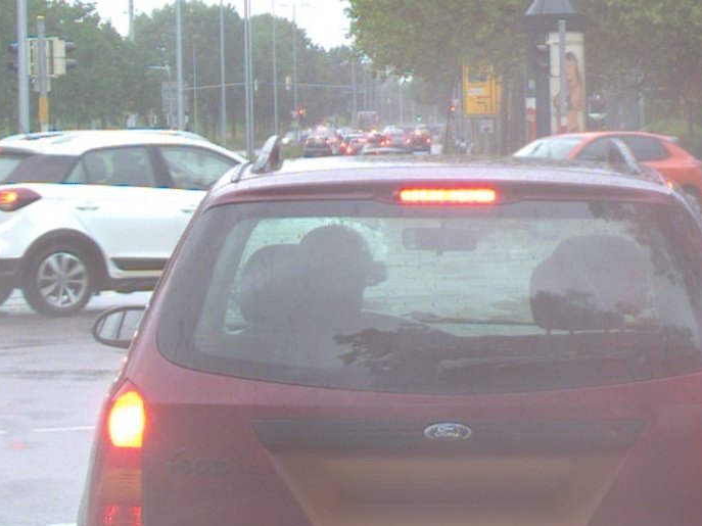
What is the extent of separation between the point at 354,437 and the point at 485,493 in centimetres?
31

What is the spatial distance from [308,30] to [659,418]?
109 cm

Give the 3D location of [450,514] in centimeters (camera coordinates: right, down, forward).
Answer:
(21, 52, 729)

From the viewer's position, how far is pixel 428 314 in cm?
733

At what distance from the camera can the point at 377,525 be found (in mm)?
7324

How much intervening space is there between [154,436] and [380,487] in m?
0.84

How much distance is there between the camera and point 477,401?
24.2ft

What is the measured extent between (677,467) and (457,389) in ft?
1.60

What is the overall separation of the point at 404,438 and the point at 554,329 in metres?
0.38

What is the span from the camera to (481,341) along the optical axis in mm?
7361

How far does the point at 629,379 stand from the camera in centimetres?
731

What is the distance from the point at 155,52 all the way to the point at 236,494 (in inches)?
36.9

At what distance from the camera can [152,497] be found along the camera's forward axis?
7.39 metres

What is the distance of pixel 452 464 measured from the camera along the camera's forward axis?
289 inches

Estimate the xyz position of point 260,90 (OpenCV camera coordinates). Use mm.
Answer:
(-191, -360, 7348)

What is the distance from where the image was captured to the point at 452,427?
7.29m

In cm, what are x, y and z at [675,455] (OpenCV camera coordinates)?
(68, 40, 732)

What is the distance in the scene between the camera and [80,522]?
7354mm
